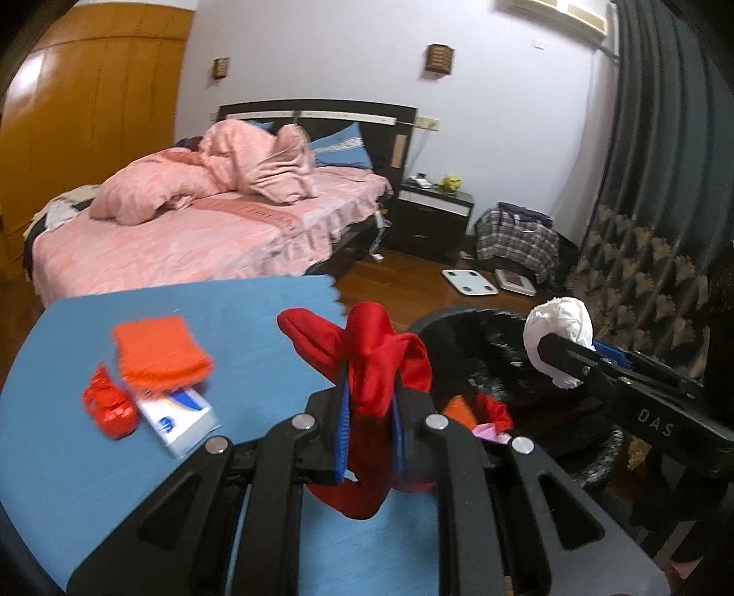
Point to the bin.

(486,339)

As seen in the photo, which lies farther from the camera: the spot at pixel (240,309) or the spot at pixel (161,245)?

spot at pixel (161,245)

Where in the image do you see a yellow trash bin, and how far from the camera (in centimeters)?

can't see any yellow trash bin

